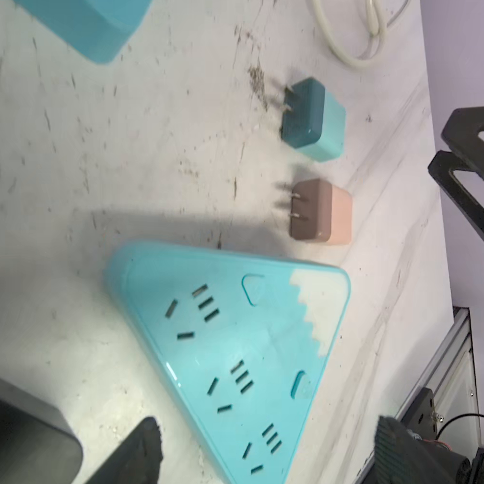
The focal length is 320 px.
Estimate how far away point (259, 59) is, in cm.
22.4
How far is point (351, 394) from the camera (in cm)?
29.9
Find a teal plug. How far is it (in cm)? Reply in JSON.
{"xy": [315, 114], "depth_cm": 22.4}
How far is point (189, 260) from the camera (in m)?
0.142
